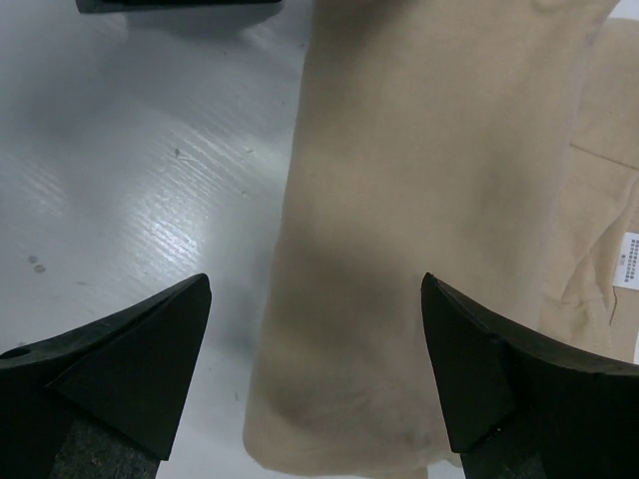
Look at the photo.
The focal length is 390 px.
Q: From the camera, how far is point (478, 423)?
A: 9.3cm.
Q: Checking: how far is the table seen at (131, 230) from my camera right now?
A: 18.0cm.
